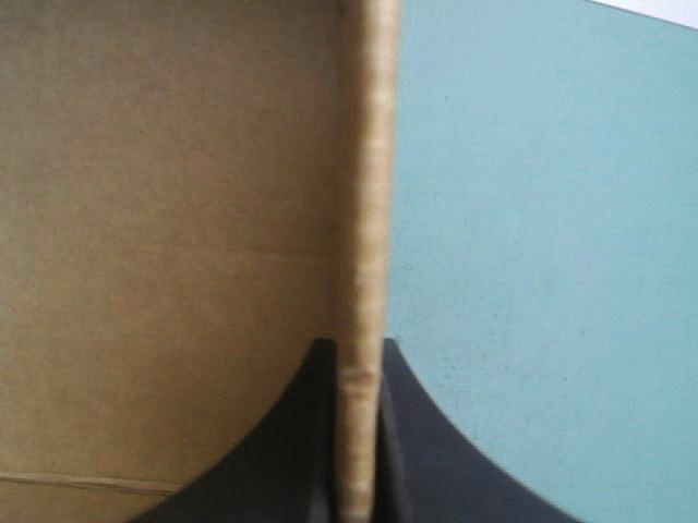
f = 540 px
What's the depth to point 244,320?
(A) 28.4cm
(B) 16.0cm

(B) 16.0cm

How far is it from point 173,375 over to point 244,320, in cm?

2.9cm

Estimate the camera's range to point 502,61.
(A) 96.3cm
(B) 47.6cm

(B) 47.6cm

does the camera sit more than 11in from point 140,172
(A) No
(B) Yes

(A) No

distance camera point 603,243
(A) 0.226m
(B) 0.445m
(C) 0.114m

(B) 0.445m

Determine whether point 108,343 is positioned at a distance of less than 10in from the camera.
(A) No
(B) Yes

(B) Yes

